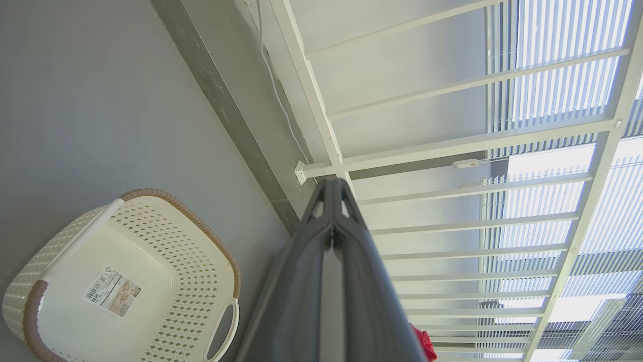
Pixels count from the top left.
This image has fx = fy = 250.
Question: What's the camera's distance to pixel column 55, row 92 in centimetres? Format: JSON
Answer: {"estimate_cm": 35.3}

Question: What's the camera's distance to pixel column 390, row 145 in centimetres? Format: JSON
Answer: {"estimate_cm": 109.3}

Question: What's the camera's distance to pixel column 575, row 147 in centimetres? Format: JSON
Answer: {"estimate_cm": 80.8}

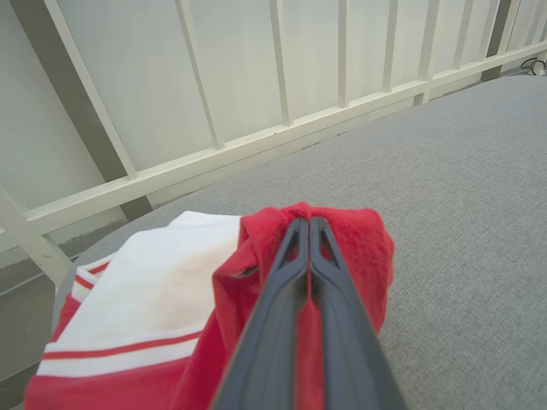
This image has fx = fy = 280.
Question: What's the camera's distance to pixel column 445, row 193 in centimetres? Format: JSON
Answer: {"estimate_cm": 24.5}

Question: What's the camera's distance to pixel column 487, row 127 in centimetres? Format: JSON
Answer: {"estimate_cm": 34.5}

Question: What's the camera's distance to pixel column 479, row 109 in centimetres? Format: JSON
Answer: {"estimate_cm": 39.7}

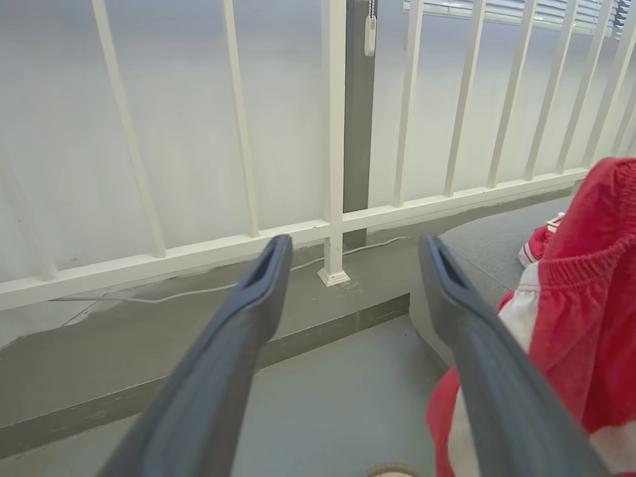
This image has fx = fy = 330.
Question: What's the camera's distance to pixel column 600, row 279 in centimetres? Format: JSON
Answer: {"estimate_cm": 13.2}

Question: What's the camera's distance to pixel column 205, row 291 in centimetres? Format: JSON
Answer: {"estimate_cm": 87.9}

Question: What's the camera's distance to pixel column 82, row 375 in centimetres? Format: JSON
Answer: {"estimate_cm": 66.0}

